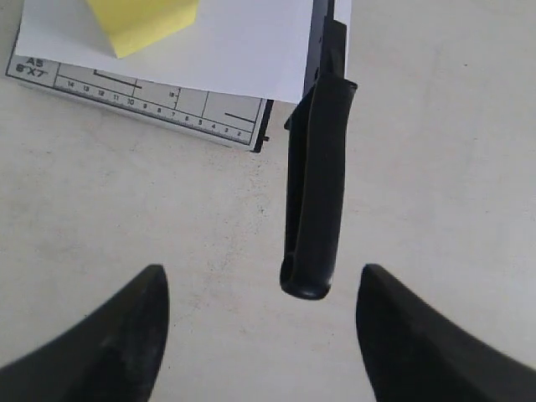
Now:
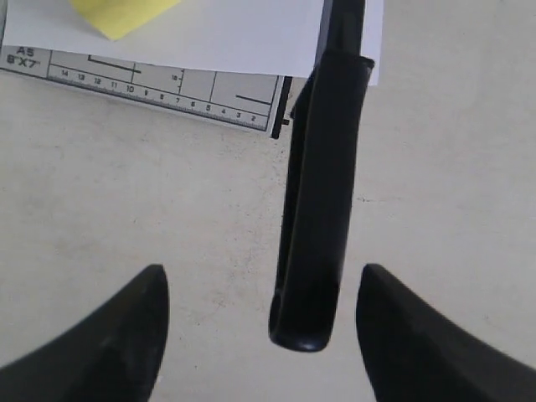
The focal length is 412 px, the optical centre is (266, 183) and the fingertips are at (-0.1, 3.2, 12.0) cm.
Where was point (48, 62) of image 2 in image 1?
[56, 73]
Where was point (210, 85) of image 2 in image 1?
[203, 103]
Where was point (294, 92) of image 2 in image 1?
[275, 113]
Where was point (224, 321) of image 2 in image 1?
[199, 322]
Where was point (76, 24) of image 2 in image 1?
[90, 41]
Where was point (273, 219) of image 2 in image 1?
[248, 226]
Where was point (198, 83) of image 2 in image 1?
[192, 100]
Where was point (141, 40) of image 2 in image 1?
[144, 60]
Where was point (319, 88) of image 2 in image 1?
[316, 102]
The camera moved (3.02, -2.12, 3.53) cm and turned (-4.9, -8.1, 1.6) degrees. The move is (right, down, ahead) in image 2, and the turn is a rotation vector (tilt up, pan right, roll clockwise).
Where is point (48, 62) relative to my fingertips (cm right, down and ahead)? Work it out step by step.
Same point in image 1: (56, 73)
Lens distortion: small
Without the rotation = (56, 73) rotated by (4.9, 8.1, -1.6) degrees = (117, 47)
Parallax in x = 117 - 48 = 69 px
Pixels from centre = 117 - 266 = -149 px
Depth = (focal length * move right - pixels from centre * move ahead) / parallax = (412 * 3.02 - (-149) * 3.53) / 69 = (1244.24 - (-525.97)) / 69 = 1770.21 / 69 = 25.7 cm
Right of the camera: about -13.4 cm
Down from the camera: about -7.5 cm
From the fingertips = (right, down, depth) - fingertips = (-13.4, -7.5, 25.7) - (-0.1, 3.2, 12.0) = (-13.3, -10.7, 13.7) cm
Would the fingertips close on that exact spot? no
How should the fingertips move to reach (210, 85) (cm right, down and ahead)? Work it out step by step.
Same point in image 1: (203, 103)
Lens distortion: small
Without the rotation = (203, 103) rotated by (4.9, 8.1, -1.6) degrees = (258, 68)
Parallax in x = 258 - 210 = 48 px
Pixels from centre = 258 - 266 = -8 px
Depth = (focal length * move right - pixels from centre * move ahead) / parallax = (412 * 3.02 - (-8) * 3.53) / 48 = (1244.24 - (-28.24)) / 48 = 1272.48 / 48 = 26.5 cm
Right of the camera = (x - centre x) * depth / focal length = (210 - 266) * 26.5 / 412 = -3.6 cm
Down from the camera = (y - centre y) * depth / focal length = (85 - 183) * 26.5 / 412 = -6.3 cm
From the fingertips = (right, down, depth) - fingertips = (-3.6, -6.3, 26.5) - (-0.1, 3.2, 12.0) = (-3.5, -9.5, 14.5) cm
Would the fingertips close on that exact spot? no
